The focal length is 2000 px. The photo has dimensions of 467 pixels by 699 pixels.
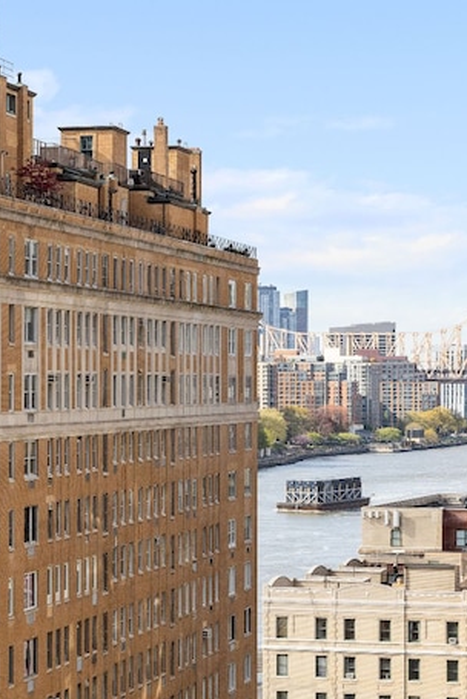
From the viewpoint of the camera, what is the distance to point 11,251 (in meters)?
77.2

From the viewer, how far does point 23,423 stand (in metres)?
78.4

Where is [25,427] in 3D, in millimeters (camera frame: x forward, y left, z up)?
(78645, 8210, -3087)

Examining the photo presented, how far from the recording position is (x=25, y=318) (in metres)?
79.2

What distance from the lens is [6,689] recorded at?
75.4m

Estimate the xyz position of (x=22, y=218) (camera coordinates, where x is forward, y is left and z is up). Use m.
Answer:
(78.16, 8.25, 5.10)

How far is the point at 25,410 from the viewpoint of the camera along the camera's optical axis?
259ft

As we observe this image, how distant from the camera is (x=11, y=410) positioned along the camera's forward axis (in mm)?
77034

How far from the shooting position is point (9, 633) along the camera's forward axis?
7594 centimetres

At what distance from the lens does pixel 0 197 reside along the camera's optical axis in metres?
75.5

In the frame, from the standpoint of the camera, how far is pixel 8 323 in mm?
77104
